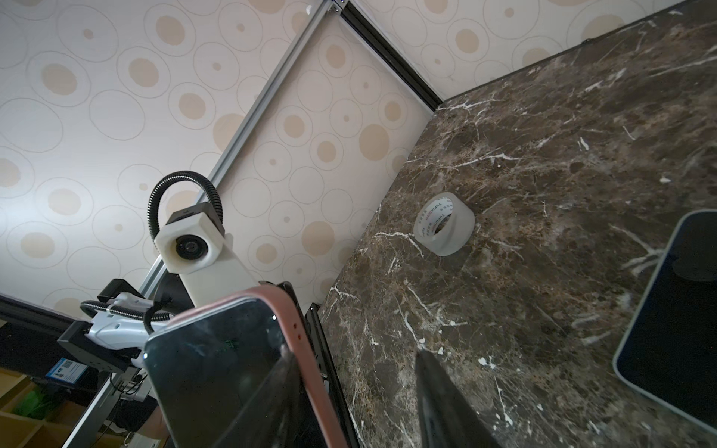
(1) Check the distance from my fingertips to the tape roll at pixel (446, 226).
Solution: about 0.342 m
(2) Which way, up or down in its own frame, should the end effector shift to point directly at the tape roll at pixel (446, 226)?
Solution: down
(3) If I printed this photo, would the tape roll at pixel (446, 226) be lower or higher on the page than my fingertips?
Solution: higher
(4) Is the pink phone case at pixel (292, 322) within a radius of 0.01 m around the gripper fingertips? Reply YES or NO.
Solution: NO
